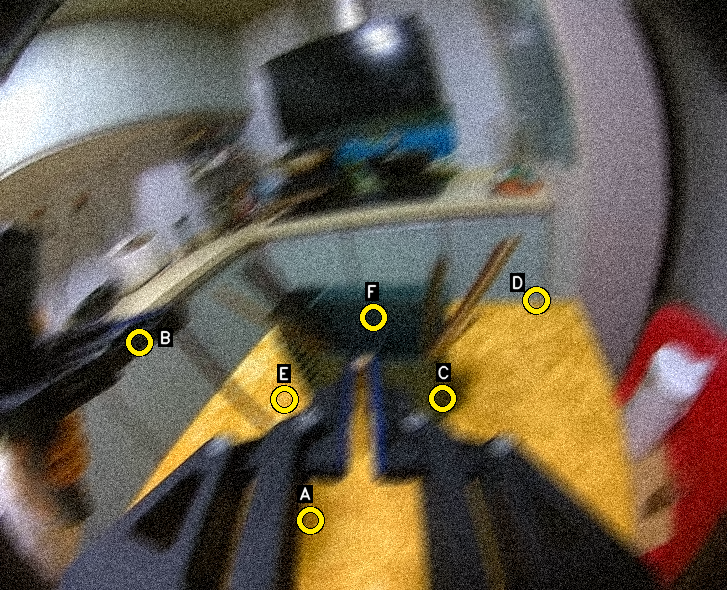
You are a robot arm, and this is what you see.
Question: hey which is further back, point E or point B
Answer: point E

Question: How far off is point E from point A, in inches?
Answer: roughly 8.4 in

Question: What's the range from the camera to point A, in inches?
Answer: roughly 9.5 in

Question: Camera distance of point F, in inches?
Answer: roughly 12.9 in

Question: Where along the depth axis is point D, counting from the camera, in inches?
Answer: roughly 37.2 in

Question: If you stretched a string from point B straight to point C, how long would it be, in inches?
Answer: roughly 12.2 in

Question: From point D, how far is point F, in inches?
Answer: roughly 36.0 in

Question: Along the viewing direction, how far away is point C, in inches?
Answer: roughly 12.2 in

